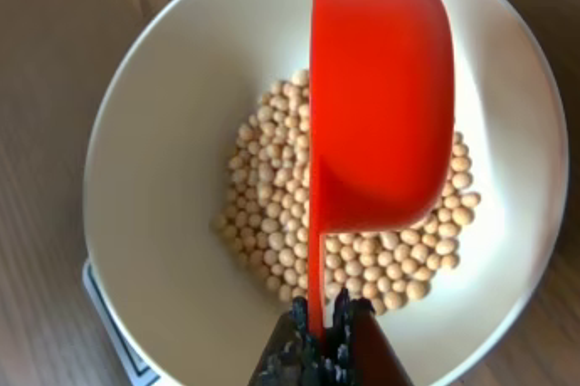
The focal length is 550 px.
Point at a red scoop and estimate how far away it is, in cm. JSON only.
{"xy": [380, 61], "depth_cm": 10.4}
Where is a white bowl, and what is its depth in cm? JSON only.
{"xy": [224, 42], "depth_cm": 23.3}
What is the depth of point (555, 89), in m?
0.158
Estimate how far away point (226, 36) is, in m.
0.231
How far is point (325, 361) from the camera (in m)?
0.080
